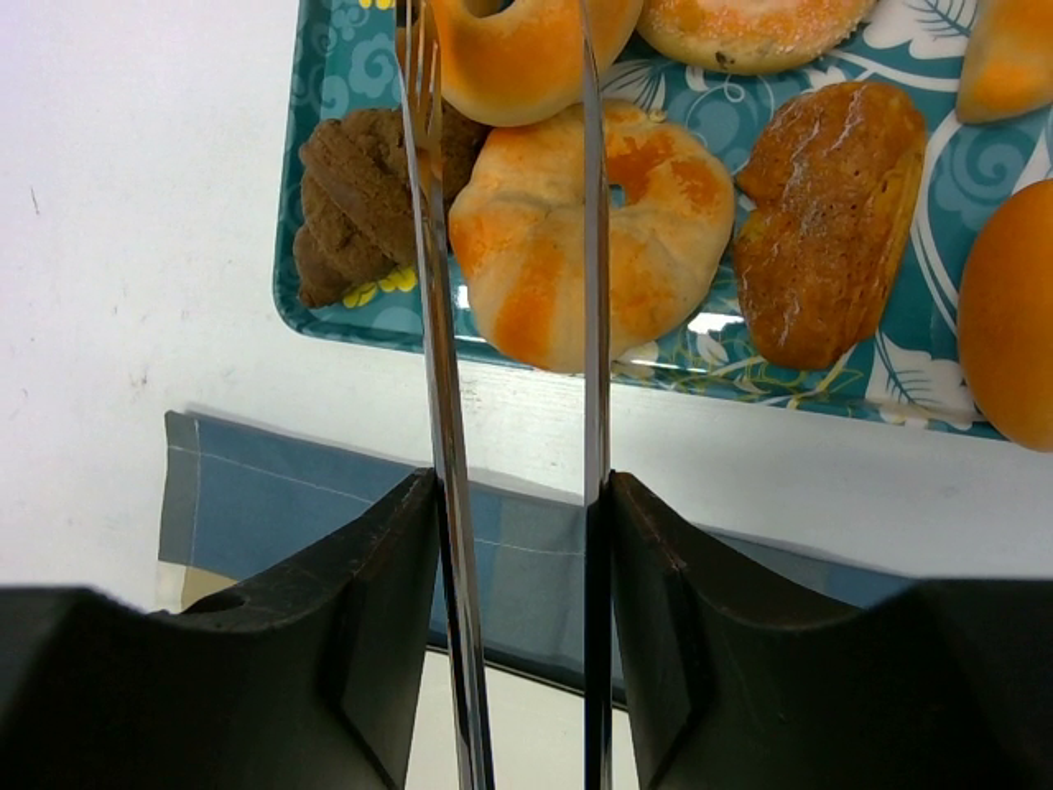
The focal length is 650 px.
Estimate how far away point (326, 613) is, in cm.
7.1
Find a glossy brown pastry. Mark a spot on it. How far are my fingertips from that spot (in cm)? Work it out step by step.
Where the fingertips would meet: at (521, 483), depth ≈ 14.9 cm
Glossy brown pastry: at (821, 214), depth ≈ 22.1 cm
Ahead = object depth − fingertip depth = 22.1 − 14.9 = 7.2 cm
Right of the fingertips ≈ 10.3 cm
Down from the fingertips ≈ -8.2 cm
Total distance = √(ahead² + right² + down²) = √(7.2² + 10.3² + (-8.2)²) = 15.0 cm
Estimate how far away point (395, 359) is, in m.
0.31
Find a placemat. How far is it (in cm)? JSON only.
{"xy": [280, 494], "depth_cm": 33.2}
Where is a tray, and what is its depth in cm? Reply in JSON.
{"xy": [338, 99], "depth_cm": 31.2}
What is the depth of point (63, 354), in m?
0.38
